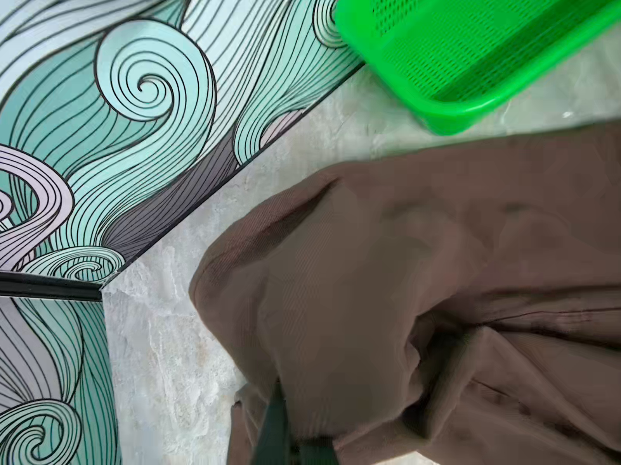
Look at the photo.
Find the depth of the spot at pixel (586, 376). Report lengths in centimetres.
23.8 centimetres
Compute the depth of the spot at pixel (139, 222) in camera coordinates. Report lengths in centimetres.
50.4 centimetres
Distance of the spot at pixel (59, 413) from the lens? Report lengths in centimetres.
41.7 centimetres
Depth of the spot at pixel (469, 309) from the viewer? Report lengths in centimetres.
28.7 centimetres
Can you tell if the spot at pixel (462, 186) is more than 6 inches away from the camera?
yes
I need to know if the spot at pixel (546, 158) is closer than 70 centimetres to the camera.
yes
